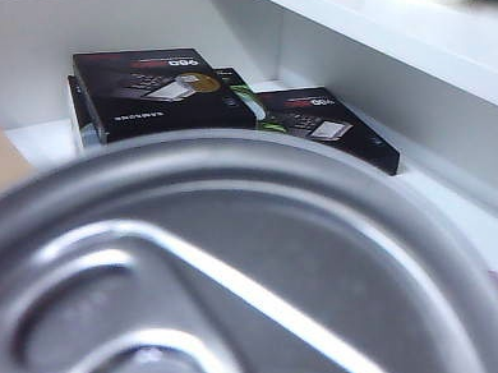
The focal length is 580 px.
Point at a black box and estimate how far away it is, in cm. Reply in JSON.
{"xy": [147, 91], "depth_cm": 41.8}
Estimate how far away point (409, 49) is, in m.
0.345
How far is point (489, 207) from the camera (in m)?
0.463
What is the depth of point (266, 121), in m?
0.452
